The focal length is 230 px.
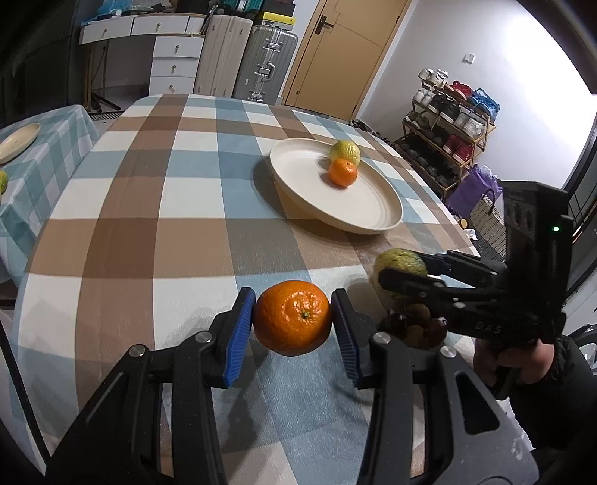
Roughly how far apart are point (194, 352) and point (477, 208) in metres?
1.335

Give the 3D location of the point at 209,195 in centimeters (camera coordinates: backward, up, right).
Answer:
(-22.7, 4.0, -8.7)

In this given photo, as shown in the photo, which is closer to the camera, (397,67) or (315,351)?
(315,351)

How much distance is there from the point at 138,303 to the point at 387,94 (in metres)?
2.706

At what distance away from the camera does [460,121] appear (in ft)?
3.736

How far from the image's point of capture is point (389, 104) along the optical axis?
6.616 feet

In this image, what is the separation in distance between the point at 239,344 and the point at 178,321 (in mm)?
74

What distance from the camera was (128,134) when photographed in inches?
10.15

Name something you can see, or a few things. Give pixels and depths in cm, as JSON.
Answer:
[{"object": "shoe rack", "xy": [447, 130], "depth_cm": 131.0}, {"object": "orange mandarin", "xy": [292, 316], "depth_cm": 10.3}, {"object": "plate", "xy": [310, 175], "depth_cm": 31.1}]

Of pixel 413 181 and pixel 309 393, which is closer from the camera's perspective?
pixel 309 393

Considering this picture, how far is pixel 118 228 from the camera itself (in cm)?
16.1

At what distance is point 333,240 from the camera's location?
0.243m

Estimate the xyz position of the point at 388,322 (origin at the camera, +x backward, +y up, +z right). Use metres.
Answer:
(-0.175, -0.076, 0.082)

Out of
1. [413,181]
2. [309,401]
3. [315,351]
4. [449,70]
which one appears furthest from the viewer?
[449,70]

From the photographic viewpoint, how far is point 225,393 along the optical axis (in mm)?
114

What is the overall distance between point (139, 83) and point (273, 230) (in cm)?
219.2

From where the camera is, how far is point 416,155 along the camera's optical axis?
1.534 meters

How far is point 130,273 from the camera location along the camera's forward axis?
142mm
